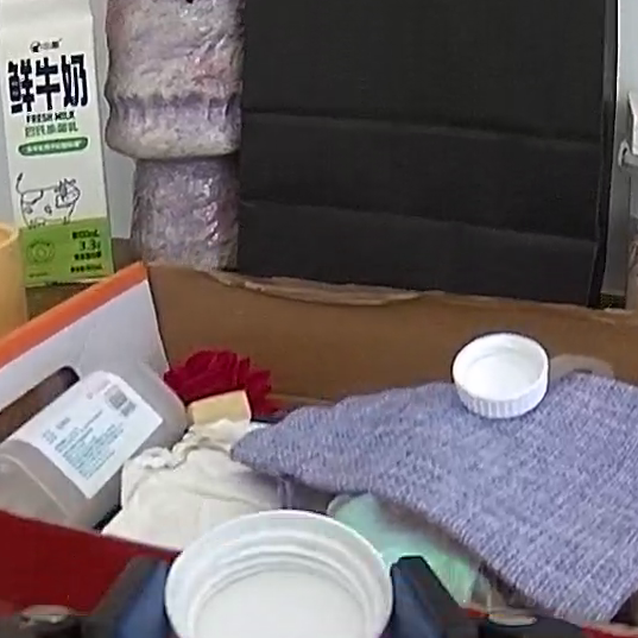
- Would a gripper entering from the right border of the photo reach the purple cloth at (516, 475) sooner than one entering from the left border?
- Yes.
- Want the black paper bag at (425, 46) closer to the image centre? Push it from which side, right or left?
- Right.
